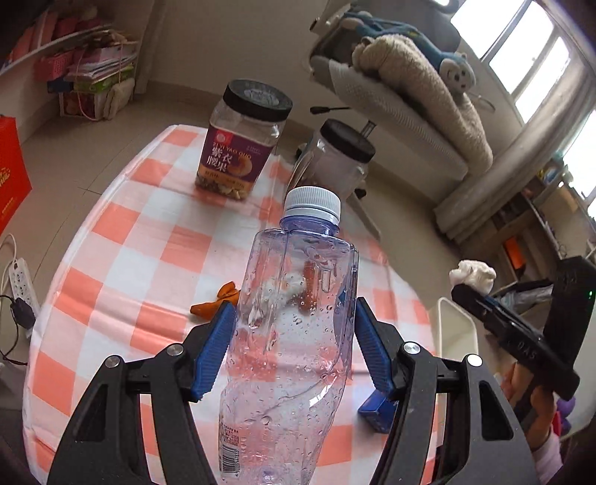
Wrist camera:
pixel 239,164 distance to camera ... 30.0 cm.
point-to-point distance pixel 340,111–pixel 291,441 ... 126.3 cm.
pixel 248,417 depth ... 8.4 cm.
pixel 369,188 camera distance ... 119.9 cm.
